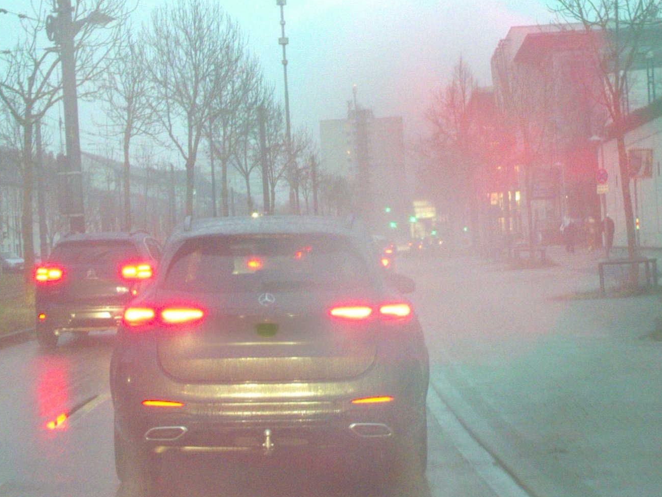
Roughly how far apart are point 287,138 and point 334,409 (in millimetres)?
1474

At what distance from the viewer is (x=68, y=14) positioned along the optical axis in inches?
1334

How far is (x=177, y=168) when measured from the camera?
30.8ft

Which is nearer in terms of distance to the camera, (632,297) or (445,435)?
(445,435)

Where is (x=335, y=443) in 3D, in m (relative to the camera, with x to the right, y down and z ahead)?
(0.02, 1.03, 9.28)

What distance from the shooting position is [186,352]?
9.35 meters

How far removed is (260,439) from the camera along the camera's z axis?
367 inches

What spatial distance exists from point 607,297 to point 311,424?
2465cm

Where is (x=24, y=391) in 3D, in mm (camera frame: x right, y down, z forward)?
(-1630, 755, 9225)

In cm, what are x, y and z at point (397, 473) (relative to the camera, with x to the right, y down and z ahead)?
(36, 119, 930)

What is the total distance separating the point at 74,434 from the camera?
9.23 meters

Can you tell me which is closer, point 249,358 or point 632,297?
point 249,358

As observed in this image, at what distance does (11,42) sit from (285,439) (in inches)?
1028

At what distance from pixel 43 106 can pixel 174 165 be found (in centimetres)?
2544

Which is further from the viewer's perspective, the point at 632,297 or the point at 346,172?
the point at 632,297

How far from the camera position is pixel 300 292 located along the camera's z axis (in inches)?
370

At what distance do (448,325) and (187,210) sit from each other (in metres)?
1.53

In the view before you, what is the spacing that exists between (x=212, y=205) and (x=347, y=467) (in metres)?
1.57

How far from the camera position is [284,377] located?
30.6 feet

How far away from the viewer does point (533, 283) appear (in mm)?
9277

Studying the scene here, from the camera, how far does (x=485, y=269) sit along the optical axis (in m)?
9.39
